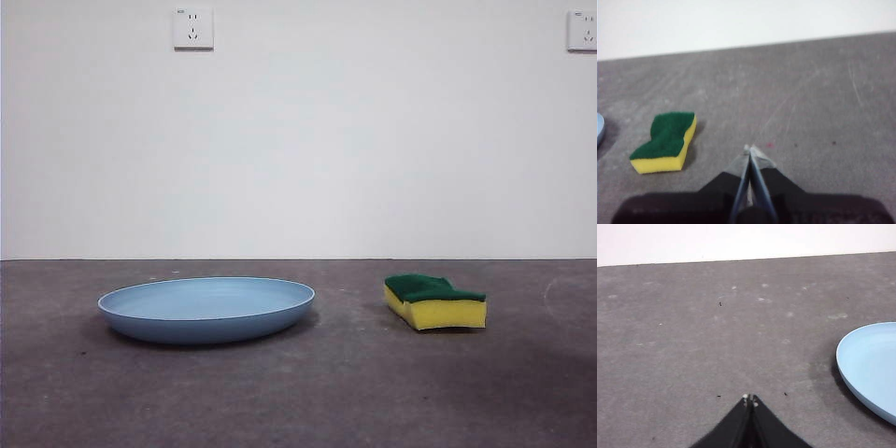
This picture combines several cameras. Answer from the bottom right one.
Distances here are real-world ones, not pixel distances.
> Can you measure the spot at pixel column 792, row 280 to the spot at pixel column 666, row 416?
Straight-line distance, the spot at pixel column 792, row 280 to the spot at pixel column 666, row 416: 42.6 cm.
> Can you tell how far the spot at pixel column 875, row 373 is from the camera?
The depth of the spot at pixel column 875, row 373 is 32.1 cm.
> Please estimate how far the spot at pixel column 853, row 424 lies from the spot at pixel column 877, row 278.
Measured point to point, the spot at pixel column 853, row 424 and the spot at pixel column 877, row 278 are 43.4 cm apart.
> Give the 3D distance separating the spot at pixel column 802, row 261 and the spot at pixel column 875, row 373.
Between the spot at pixel column 802, row 261 and the spot at pixel column 875, row 373, the distance is 46.4 cm.
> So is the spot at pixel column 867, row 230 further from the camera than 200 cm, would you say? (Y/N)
N.
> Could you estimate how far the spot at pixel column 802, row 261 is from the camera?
The depth of the spot at pixel column 802, row 261 is 72.3 cm.
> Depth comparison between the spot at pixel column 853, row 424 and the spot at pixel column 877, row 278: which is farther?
Depth comparison of the spot at pixel column 853, row 424 and the spot at pixel column 877, row 278: the farther is the spot at pixel column 877, row 278.
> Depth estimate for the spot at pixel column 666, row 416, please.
As far as I can tell, the spot at pixel column 666, row 416 is 27.9 cm from the camera.
